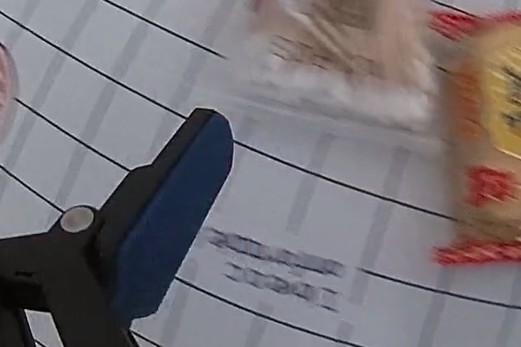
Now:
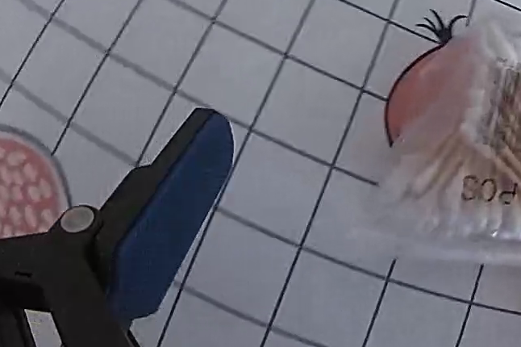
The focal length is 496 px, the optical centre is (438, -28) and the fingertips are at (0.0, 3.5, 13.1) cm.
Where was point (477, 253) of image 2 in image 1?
[314, 120]
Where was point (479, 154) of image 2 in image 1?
[295, 22]
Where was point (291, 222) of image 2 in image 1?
[168, 91]
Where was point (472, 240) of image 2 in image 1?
[302, 104]
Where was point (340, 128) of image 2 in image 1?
[216, 19]
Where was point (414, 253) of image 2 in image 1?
[265, 123]
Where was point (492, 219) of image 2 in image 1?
[311, 82]
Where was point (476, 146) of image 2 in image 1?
[292, 14]
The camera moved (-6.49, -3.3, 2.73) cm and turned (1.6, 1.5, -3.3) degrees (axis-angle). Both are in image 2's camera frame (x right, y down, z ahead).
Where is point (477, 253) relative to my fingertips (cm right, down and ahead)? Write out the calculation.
Same point in image 1: (314, 120)
Lens distortion: too large to triangulate
Depth: about 13.4 cm
Right of the camera: about 1.2 cm
Down from the camera: about 8.6 cm
Offset = (right, down, depth) - fingertips = (1.2, 8.6, 13.4) - (0.0, 3.5, 13.1) = (1.2, 5.1, 0.3) cm
Between the fingers? no
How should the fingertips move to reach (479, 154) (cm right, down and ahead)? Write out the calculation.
Same point in image 1: (295, 22)
Lens distortion: small
Without the rotation = (295, 22) rotated by (-1.6, -1.5, 3.3) degrees = (277, 28)
Disparity in x = 277 - 479 = -202 px
Pixels from centre = 277 - 438 = -161 px
Depth = (focal length * move right - pixels from centre * move ahead) / disparity = (496 * (-6.49) - (-161) * 2.73) / (-202) = (-3219.04 - (-439.53)) / (-202) = -2779.51 / (-202) = 13.8 cm
Right of the camera: about 1.2 cm
Down from the camera: about 5.3 cm
Offset = (right, down, depth) - fingertips = (1.2, 5.3, 13.8) - (0.0, 3.5, 13.1) = (1.2, 1.8, 0.7) cm
Between the fingers? no
